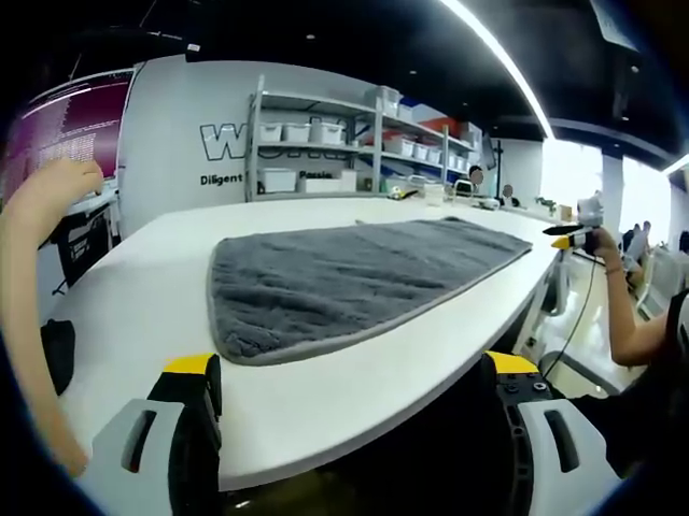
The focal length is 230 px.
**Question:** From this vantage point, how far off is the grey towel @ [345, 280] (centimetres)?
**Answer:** 25.2 centimetres

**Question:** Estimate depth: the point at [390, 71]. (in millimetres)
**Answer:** 2519 millimetres

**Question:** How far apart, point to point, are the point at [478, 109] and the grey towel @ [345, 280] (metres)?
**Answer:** 5.121 metres

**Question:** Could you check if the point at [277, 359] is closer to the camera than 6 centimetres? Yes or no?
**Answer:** no

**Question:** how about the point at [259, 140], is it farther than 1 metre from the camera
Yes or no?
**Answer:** yes

